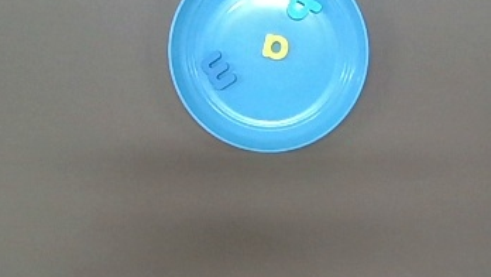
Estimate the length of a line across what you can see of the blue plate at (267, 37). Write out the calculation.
Real size ≈ 19.6 cm
Edge pixels: (168, 51), (367, 51)
Size in the image = 367 - 168 = 199 px
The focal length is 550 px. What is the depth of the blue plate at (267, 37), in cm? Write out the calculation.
Distance from the camera = focal length * real size / size in the image = 550 * 19.6 / 199 = 54.2 cm
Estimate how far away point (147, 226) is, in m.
0.591
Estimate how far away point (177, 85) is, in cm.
53.8
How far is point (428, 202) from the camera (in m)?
0.599
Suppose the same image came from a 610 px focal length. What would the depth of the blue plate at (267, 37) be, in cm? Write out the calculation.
Distance from the camera = focal length * real size / size in the image = 610 * 19.6 / 199 = 60.1 cm
